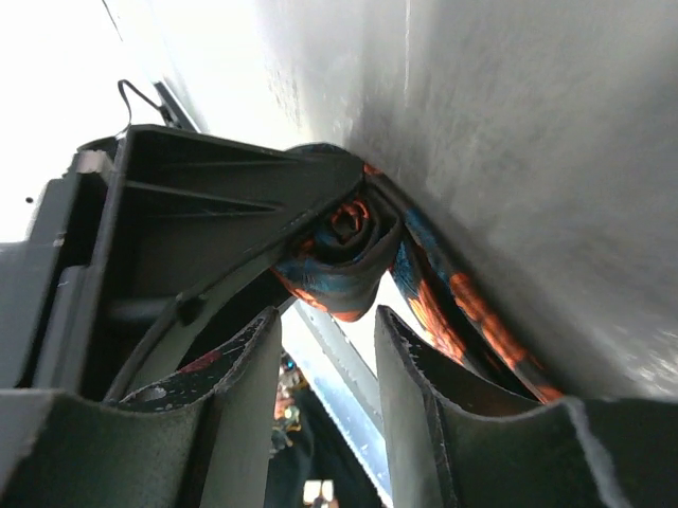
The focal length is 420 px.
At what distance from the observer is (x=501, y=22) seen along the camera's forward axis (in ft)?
0.258

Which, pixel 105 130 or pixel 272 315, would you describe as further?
pixel 105 130

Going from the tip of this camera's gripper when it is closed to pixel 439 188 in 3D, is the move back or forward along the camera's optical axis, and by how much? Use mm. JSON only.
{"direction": "back", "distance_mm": 24}

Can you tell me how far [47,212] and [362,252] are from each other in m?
0.097

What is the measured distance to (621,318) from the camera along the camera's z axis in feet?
0.294

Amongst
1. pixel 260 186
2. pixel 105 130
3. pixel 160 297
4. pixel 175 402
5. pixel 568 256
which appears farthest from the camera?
pixel 105 130

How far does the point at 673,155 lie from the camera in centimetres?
6.5

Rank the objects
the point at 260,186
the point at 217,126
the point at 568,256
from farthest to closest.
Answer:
the point at 217,126 → the point at 260,186 → the point at 568,256

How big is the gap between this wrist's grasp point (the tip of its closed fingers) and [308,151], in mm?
60

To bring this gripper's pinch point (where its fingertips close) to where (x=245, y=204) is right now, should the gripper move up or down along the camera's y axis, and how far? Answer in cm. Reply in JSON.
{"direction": "up", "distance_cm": 3.7}

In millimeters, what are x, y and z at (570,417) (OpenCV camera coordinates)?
(19, 13, 34)

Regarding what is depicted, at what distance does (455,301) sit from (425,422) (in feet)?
0.277

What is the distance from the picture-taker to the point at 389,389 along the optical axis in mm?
103

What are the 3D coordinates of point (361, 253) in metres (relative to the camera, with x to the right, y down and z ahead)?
(0.008, -0.001, 0.141)

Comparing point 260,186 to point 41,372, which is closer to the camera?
point 41,372

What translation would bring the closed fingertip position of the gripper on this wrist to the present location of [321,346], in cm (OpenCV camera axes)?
(-1.4, 7.3, 28.6)

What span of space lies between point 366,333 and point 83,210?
0.204 meters

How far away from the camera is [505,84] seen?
85 mm

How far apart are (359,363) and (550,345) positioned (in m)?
0.254

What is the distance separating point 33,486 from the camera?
0.098 feet

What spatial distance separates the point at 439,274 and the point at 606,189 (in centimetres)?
6.8

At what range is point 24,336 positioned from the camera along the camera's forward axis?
10.1 cm

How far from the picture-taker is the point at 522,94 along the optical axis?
8.3 centimetres

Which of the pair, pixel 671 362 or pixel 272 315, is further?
pixel 272 315

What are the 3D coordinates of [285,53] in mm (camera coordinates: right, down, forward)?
(-22, -83, 168)

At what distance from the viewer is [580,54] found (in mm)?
69

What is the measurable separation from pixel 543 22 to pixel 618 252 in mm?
46
